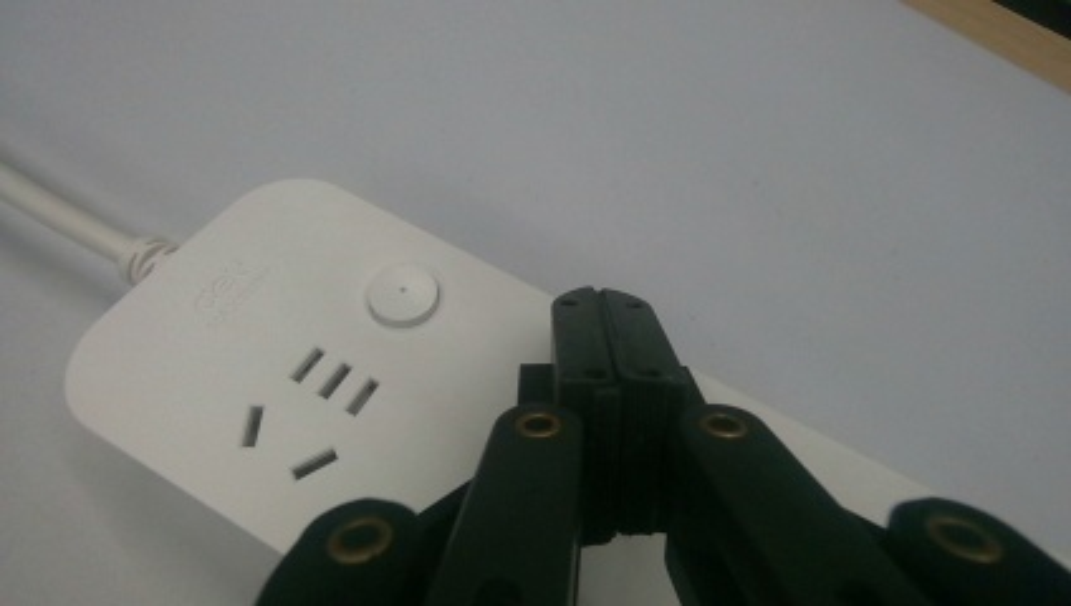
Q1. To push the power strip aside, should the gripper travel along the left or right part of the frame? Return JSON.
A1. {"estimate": "left"}

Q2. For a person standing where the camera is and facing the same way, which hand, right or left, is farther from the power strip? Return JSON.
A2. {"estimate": "right"}

